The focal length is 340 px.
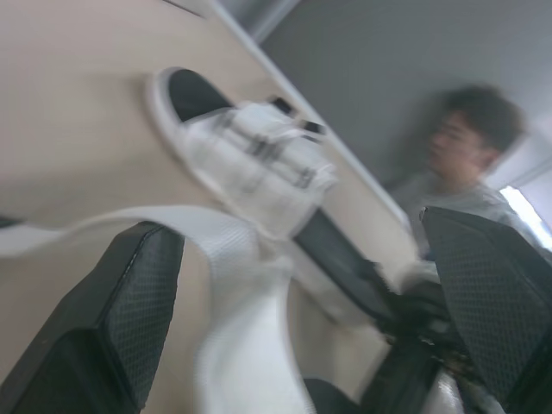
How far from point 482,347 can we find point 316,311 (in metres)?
0.214

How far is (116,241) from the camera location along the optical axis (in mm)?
74

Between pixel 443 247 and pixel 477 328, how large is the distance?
22 mm

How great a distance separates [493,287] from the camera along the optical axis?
0.226ft

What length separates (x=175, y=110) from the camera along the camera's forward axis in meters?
0.243

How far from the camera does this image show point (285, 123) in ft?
0.887

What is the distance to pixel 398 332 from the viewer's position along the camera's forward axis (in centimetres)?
21.1

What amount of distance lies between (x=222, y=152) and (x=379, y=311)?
0.532 ft

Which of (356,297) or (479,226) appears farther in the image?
(356,297)

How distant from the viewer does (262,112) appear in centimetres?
25.9

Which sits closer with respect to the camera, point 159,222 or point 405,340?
point 159,222

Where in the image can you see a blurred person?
(469, 163)

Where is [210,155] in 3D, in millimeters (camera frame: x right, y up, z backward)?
(-49, 36, -245)

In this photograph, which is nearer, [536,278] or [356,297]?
[536,278]

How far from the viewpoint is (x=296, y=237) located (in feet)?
0.848

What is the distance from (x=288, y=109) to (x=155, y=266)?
265mm

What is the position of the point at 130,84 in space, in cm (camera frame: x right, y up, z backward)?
(-12.1, 9.9, -27.6)

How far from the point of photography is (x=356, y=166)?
0.766m
